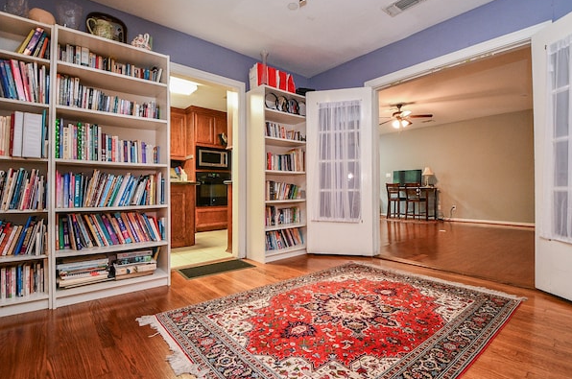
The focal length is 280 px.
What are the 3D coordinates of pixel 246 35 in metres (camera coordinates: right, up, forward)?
(-0.45, 1.74, 3.17)

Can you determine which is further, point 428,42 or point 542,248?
point 428,42

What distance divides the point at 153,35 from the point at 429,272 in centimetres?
376

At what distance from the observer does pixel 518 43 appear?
2.43 m

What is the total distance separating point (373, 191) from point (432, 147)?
18.8 ft

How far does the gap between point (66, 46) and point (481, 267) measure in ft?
14.6

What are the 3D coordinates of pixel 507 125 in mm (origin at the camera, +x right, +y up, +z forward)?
(5473, 1590, 6856)

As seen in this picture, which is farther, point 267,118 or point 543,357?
point 267,118

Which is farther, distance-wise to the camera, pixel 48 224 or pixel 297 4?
pixel 297 4

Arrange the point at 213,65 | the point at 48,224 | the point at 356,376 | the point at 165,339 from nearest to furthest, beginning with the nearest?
the point at 356,376 → the point at 165,339 → the point at 48,224 → the point at 213,65

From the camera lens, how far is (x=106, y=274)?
2.30 metres

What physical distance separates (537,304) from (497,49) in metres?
2.20

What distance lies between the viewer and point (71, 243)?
2208mm

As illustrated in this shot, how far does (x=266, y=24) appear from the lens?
9.76 ft

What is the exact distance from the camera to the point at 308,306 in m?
2.03

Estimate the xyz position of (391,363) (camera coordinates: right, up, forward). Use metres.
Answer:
(0.51, -0.84, 1.35)

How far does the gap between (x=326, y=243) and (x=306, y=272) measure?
82cm

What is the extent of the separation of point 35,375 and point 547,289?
3371 millimetres

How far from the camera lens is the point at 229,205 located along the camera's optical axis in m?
3.87

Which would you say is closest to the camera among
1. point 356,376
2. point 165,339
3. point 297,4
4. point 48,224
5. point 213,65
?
point 356,376

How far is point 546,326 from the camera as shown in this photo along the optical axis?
5.64 feet

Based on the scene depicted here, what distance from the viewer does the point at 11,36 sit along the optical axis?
7.11 ft

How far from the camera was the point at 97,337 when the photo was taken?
1649 mm
